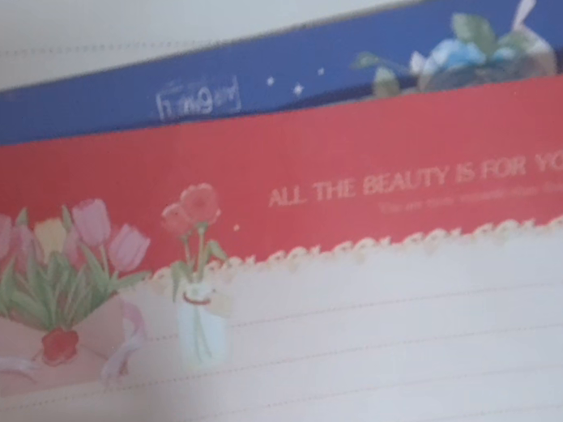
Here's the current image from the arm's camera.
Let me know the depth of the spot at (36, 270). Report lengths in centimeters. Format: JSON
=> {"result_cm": 9.9}
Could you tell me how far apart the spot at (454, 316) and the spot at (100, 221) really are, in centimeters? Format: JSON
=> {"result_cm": 8.0}
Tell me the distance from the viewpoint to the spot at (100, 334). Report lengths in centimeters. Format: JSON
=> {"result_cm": 10.5}
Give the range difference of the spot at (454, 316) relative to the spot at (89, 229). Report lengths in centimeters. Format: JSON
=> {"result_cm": 3.2}
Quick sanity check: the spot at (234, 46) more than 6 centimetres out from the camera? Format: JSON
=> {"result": true}
